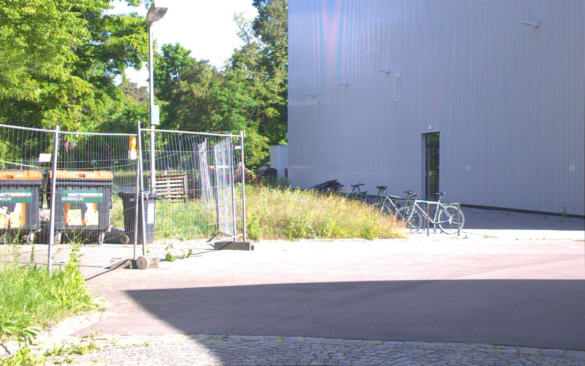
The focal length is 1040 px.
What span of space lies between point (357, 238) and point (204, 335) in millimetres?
13143

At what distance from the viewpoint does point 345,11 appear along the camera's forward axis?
59088mm

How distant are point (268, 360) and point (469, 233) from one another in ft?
55.9

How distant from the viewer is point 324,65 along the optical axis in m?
64.4

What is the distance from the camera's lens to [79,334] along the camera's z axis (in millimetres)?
9637

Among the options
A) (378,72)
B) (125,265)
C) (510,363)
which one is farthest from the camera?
(378,72)

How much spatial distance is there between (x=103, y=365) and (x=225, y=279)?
587cm

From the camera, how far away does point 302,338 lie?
9003 mm

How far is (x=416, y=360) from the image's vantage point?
8.11 m

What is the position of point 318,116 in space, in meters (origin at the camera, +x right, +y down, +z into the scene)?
(1.79, -3.93, 65.79)

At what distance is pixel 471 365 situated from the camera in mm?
7890

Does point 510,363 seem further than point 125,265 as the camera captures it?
No

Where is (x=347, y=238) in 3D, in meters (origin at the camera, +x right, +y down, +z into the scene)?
(1.19, 1.23, 22.03)

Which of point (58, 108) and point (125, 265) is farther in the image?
point (58, 108)

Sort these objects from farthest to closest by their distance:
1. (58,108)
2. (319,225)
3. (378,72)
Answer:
1. (58,108)
2. (378,72)
3. (319,225)

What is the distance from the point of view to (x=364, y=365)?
310 inches

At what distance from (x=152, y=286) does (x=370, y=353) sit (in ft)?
17.8

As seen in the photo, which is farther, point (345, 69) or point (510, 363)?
point (345, 69)

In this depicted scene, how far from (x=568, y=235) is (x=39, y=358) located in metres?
17.2

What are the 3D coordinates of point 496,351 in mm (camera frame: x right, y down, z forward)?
(1666, 1377, 8435)

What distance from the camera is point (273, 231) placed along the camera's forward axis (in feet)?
71.8

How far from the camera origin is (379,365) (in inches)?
307

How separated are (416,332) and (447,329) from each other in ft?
1.39
